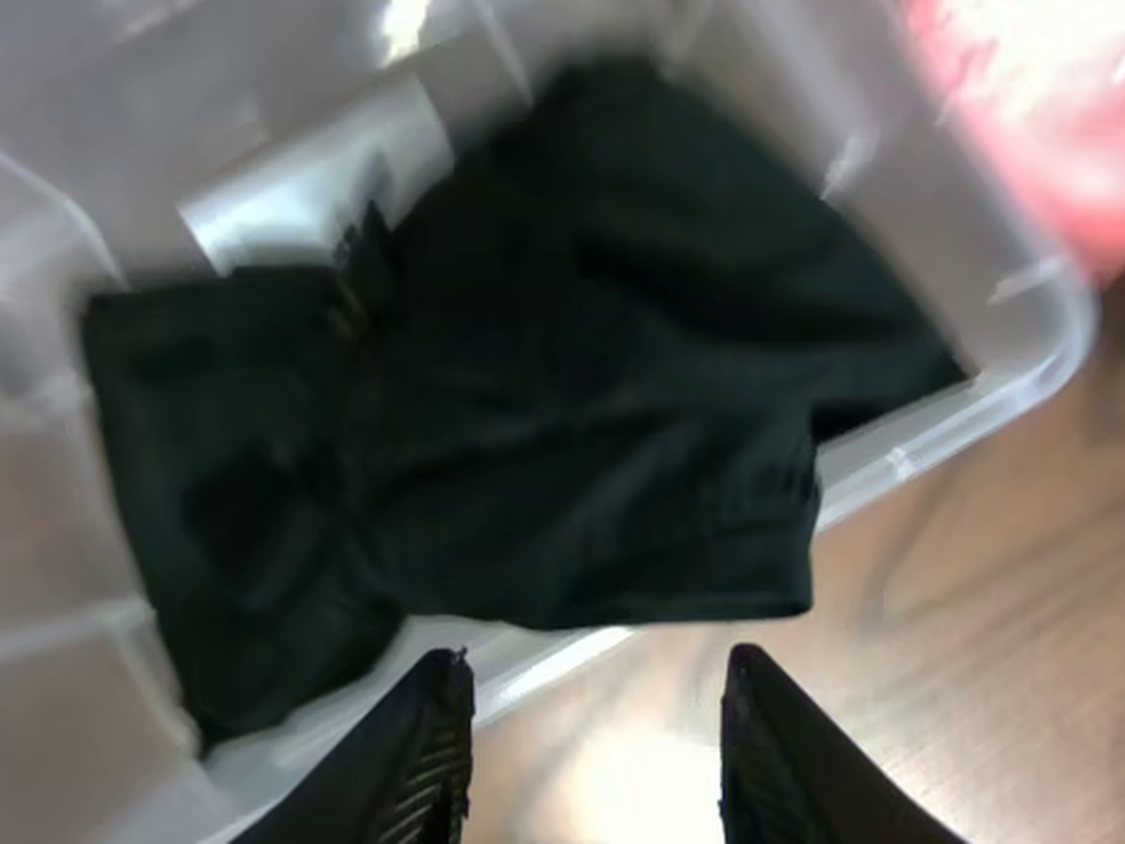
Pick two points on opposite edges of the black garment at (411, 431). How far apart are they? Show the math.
Actual size ≈ 30.8 cm
Edges: (128, 526), (887, 273)
Apparent size = sqrt((887 - 128)^2 + (526 - 273)^2) = 800 px
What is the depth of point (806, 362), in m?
0.263
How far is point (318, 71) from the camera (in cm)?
35.5
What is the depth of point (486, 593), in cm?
26.3
